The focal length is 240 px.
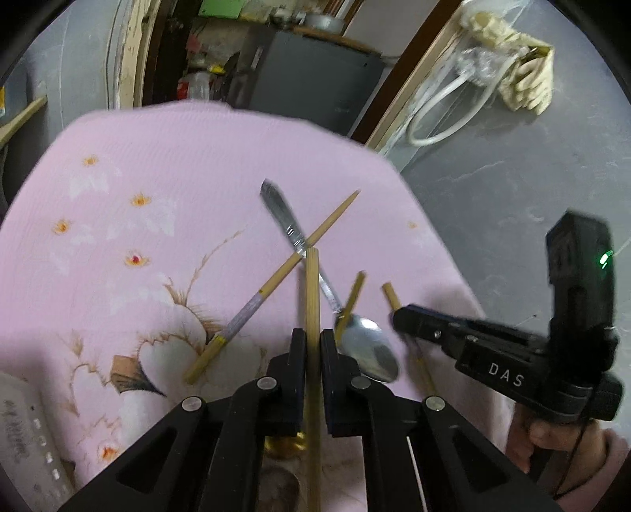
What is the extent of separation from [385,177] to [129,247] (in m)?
0.30

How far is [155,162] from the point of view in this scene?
15.0 centimetres

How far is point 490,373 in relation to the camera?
9.7 cm

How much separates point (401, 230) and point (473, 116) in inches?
20.43

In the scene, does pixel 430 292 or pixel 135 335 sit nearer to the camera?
pixel 135 335

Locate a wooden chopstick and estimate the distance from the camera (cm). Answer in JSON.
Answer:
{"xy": [312, 292], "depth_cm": 13.6}

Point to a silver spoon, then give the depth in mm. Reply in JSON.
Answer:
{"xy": [367, 349], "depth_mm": 151}

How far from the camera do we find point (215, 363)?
11.4 cm

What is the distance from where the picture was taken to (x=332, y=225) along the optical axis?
0.20m

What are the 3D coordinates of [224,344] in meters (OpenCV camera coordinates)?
(-0.047, 0.037, 0.120)

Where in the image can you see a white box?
[28, 433]

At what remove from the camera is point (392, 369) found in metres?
0.15

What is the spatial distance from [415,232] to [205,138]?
0.24 meters

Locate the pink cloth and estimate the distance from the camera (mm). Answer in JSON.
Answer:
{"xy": [158, 158], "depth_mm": 152}

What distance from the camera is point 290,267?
16.1 cm

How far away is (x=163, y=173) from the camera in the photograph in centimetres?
14.9

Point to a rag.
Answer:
(521, 83)

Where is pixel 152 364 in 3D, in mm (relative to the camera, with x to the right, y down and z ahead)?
(-82, 46, 98)

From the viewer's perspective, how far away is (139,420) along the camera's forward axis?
0.08m

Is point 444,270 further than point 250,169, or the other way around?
point 444,270

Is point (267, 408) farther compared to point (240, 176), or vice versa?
point (240, 176)
